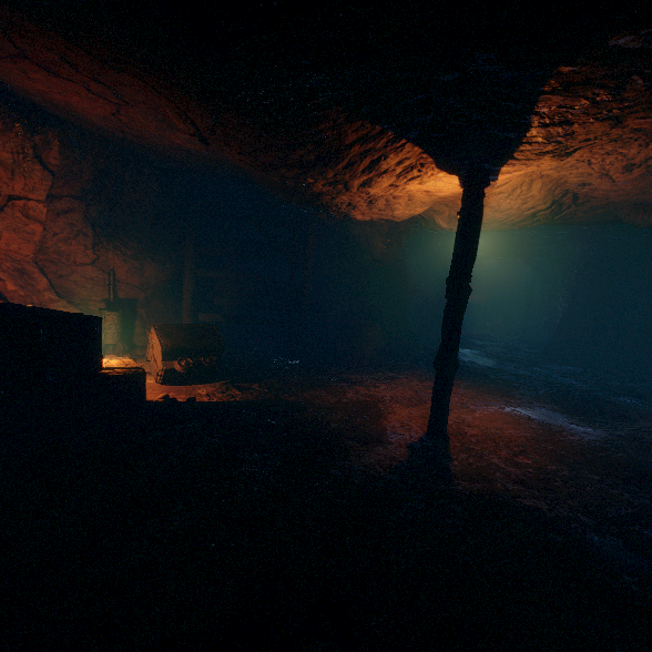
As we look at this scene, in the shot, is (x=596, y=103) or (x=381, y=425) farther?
(x=381, y=425)

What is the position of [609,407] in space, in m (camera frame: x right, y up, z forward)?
(7.29, -2.10, 8.99)

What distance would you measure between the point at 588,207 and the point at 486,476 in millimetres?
7586

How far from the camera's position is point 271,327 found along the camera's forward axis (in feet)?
41.7

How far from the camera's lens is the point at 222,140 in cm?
519

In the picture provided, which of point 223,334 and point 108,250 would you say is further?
point 223,334

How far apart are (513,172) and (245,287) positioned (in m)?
7.69

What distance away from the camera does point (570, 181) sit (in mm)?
7787

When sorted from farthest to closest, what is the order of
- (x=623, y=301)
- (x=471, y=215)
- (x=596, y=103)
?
(x=623, y=301), (x=471, y=215), (x=596, y=103)

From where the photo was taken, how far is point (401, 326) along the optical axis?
1461 centimetres

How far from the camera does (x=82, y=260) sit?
940 cm

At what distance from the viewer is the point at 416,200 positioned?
8939mm

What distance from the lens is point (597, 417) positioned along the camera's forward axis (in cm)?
843

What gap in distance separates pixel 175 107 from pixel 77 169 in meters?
5.03

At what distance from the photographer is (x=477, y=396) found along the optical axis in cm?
916

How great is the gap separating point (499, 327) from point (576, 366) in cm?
877

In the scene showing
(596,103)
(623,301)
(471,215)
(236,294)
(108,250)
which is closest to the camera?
(596,103)

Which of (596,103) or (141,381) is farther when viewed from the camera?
(141,381)

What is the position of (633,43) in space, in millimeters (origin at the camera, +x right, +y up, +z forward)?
(2202, 2017, 2565)

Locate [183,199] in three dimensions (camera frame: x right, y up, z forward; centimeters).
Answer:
(-415, 369, 1049)

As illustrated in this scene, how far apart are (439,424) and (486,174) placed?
174 inches

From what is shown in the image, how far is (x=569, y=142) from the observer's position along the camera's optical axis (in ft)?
16.0

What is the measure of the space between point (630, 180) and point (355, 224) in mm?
6814
